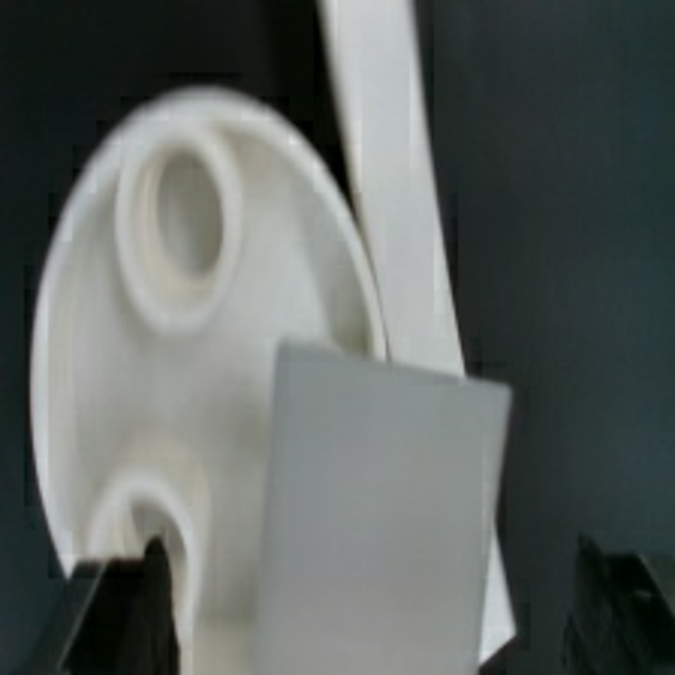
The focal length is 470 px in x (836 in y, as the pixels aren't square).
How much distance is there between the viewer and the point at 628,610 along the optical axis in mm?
70

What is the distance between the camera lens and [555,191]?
0.558ft

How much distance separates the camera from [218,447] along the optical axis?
6.36 inches

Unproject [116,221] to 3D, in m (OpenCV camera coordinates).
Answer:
(-0.061, -0.017, 0.129)

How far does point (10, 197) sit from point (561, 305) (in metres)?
0.188

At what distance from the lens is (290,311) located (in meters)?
0.157

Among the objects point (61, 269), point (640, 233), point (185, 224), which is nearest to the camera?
point (61, 269)

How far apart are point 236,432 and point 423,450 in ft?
0.317

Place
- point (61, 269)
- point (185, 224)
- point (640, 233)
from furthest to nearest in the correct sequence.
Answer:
1. point (640, 233)
2. point (185, 224)
3. point (61, 269)

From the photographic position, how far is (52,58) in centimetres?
14.7

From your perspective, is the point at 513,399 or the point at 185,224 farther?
the point at 513,399

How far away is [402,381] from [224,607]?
0.373ft

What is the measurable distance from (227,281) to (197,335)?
0.085 ft

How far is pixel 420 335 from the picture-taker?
5.51 inches

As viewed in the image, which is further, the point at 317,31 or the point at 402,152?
the point at 317,31

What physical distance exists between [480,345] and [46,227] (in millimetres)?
148

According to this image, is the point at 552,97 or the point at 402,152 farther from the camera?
the point at 552,97

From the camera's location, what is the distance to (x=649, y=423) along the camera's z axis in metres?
0.185

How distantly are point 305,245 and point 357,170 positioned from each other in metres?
0.027

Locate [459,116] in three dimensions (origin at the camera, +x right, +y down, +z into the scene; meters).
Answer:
(0.040, -0.042, 0.163)

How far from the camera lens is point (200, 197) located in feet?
0.491

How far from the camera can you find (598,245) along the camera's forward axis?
17.4 centimetres

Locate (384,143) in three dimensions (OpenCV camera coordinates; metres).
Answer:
(0.012, -0.030, 0.132)
